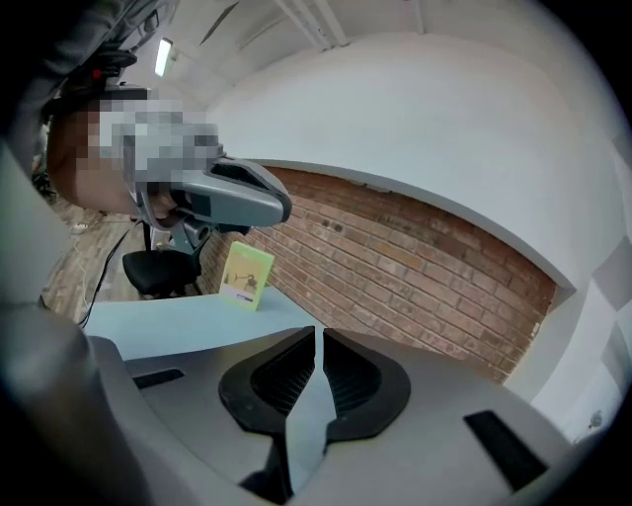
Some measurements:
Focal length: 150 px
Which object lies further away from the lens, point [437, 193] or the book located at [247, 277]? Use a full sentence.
Of the two, point [437, 193] and the book located at [247, 277], the farther is the book located at [247, 277].
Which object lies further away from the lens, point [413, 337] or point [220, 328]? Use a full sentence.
Of the two, point [413, 337] and point [220, 328], the farther is point [413, 337].
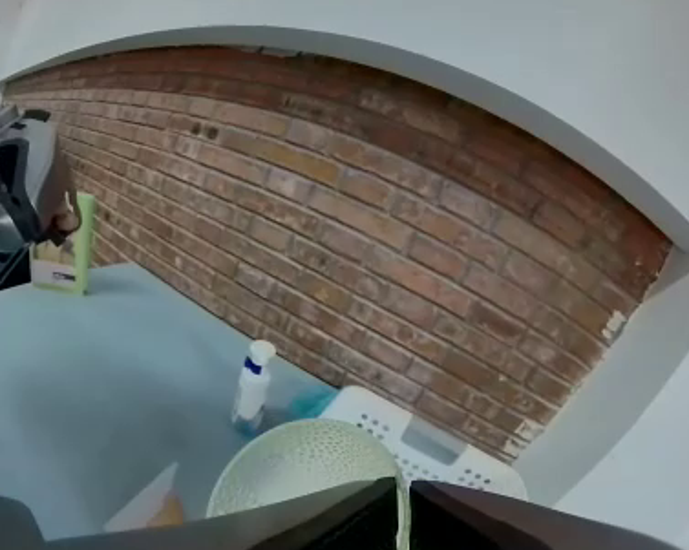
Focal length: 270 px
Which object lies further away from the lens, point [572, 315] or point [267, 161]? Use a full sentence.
Of the two, point [572, 315] and point [267, 161], the farther is point [267, 161].
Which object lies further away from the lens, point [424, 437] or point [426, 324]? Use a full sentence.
Of the two, point [424, 437] and point [426, 324], the farther is point [426, 324].
